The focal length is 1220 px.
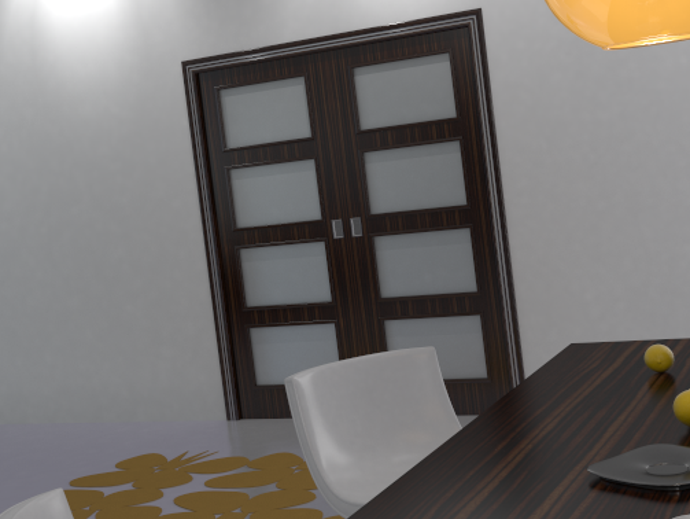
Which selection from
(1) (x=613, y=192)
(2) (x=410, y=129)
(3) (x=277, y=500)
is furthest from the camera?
(2) (x=410, y=129)

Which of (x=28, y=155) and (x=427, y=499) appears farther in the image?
(x=28, y=155)

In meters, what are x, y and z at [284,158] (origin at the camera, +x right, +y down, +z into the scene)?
(-0.33, -0.55, 6.64)

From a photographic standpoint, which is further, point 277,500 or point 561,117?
point 561,117

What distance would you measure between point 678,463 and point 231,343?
487 centimetres

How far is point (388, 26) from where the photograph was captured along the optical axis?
6.28 metres

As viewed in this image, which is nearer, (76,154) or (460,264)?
(460,264)

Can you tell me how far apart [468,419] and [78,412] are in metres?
2.51

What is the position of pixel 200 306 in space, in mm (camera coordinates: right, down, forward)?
(-827, 271, 6950)

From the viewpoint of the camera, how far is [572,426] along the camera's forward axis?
8.56 feet

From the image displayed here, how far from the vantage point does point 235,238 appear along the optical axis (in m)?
6.83

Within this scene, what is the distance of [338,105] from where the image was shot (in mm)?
6479

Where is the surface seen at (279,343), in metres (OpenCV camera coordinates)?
(-0.37, 0.47, 6.82)

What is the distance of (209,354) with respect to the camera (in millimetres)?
6970

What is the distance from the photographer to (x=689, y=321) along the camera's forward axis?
5.88 metres

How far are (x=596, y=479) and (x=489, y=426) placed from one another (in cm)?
51

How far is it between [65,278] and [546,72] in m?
3.16

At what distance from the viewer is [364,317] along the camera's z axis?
6574mm

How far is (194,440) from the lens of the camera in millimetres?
6554

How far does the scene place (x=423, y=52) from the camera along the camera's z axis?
625 cm

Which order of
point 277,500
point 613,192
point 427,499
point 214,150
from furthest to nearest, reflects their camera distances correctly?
point 214,150 → point 613,192 → point 277,500 → point 427,499

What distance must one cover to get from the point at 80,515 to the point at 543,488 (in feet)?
11.5

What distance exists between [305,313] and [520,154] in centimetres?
150
